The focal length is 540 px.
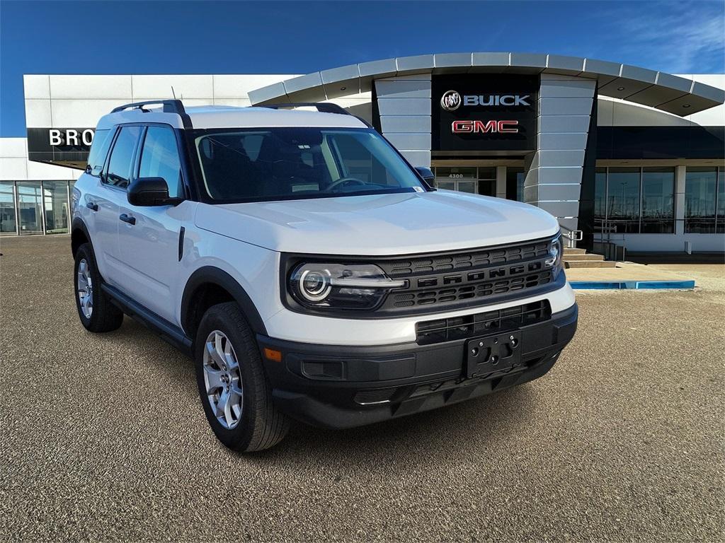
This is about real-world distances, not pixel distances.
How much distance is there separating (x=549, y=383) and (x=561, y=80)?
13118 mm

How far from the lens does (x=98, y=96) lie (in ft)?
71.7

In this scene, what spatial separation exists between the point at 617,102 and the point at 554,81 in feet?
13.4

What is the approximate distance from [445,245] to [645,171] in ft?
69.4

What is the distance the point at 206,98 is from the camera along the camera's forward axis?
2139 centimetres

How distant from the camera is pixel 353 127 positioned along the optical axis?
439 cm

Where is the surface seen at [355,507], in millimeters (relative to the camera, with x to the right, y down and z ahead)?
(-32, 1113, 2553)

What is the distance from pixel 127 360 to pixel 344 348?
10.2 feet

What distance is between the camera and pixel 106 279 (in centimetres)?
496

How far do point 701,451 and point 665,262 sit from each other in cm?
1400

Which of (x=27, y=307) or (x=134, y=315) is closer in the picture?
(x=134, y=315)

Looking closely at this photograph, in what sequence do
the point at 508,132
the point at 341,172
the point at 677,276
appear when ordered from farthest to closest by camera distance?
the point at 508,132 → the point at 677,276 → the point at 341,172

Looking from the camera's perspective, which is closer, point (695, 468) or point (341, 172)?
point (695, 468)

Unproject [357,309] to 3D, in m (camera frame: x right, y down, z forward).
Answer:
(-0.02, 0.18, 2.50)

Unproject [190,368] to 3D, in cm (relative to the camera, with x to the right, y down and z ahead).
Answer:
(-147, 83, 463)

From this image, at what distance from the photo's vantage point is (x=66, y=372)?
4.52 meters

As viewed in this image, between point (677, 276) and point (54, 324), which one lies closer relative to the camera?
point (54, 324)

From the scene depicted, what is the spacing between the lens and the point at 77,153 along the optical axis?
2167 cm

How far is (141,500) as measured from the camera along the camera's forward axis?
2611mm

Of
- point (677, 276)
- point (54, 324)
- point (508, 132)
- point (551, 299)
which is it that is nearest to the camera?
point (551, 299)

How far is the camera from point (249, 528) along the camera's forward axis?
94.7 inches

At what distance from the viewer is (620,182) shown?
67.8 ft

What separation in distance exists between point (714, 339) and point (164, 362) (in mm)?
5514
